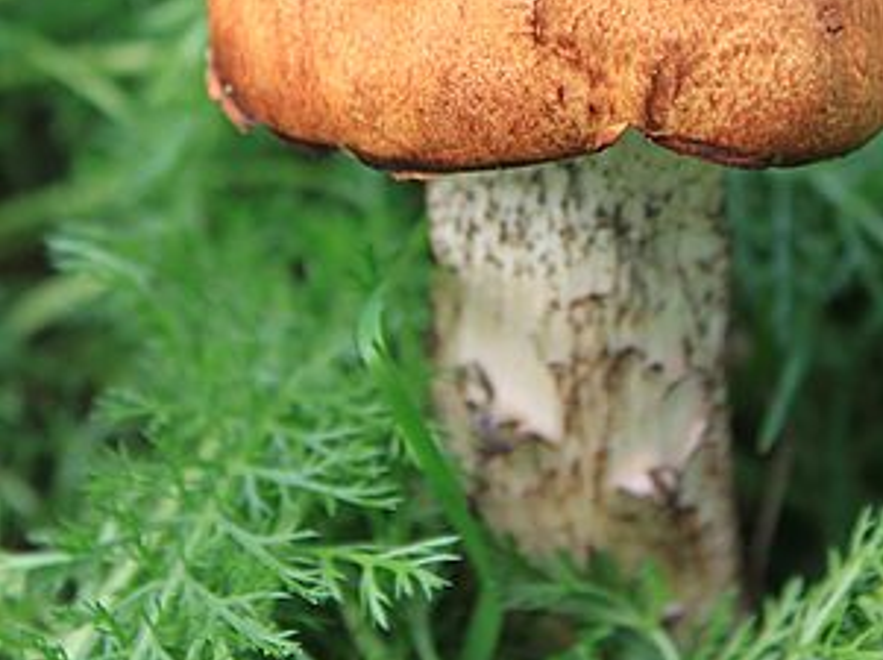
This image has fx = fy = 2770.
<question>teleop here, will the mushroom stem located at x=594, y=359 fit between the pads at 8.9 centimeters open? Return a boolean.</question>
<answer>True</answer>
